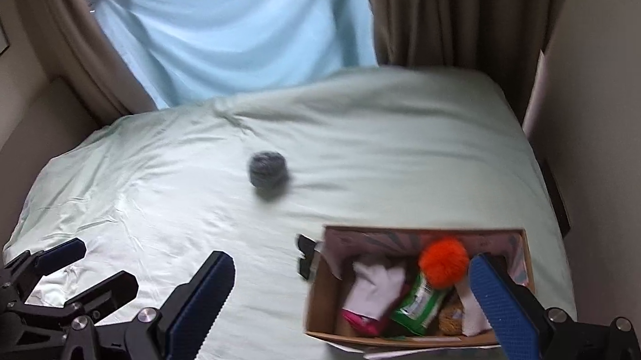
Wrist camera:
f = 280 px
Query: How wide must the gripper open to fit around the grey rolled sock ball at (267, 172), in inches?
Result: 3.3
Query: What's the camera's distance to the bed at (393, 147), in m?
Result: 0.617
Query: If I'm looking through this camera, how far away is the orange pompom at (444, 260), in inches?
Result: 13.9
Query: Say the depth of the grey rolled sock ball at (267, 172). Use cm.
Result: 57.9
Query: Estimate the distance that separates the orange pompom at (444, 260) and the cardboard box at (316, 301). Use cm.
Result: 18.6
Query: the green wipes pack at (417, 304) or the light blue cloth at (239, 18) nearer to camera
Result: green wipes pack
